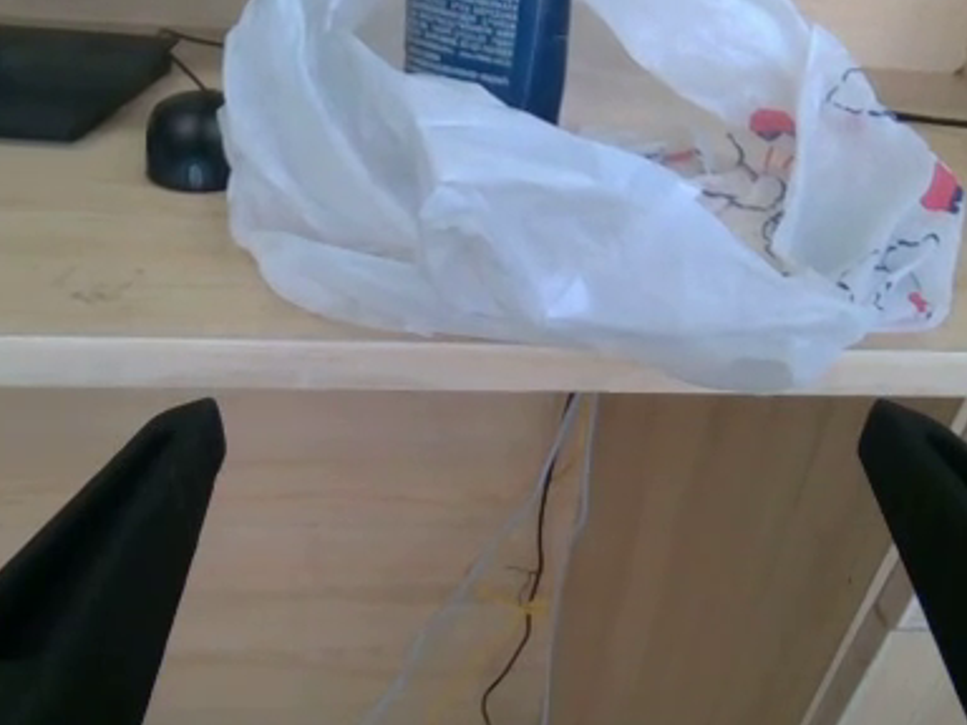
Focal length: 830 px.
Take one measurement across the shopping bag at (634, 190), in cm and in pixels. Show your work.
Real size ≈ 30.6 cm
Endpoints: (230, 190), (963, 190)
Apparent size = 963 − 230 = 733 px
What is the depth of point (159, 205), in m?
0.363
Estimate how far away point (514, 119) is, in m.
0.183
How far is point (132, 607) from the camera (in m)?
0.097
